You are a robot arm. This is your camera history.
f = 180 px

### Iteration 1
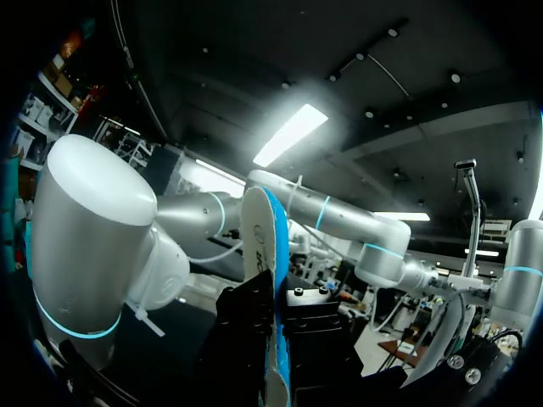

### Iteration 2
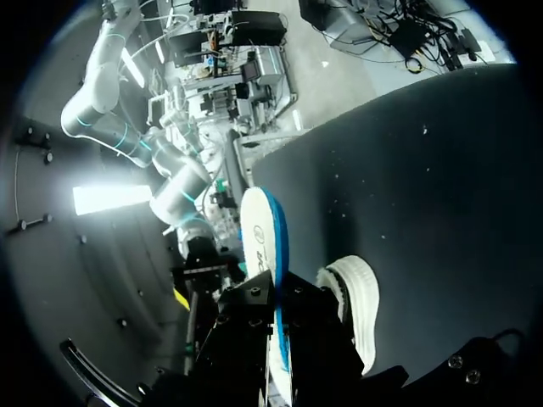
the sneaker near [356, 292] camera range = 0.17 meters.
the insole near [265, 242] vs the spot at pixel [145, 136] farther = The spot at pixel [145, 136].
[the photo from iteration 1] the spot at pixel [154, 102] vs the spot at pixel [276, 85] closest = The spot at pixel [276, 85].
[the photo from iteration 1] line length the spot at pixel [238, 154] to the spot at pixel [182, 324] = 4.12 meters.
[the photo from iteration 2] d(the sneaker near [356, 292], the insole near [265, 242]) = 0.14 meters.
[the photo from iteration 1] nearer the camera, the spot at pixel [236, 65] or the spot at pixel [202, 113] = The spot at pixel [236, 65].
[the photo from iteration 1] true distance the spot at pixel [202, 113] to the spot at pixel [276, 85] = 1.81 meters.
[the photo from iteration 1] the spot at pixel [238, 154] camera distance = 4.16 meters.
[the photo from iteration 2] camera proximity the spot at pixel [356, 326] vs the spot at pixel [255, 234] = The spot at pixel [255, 234].
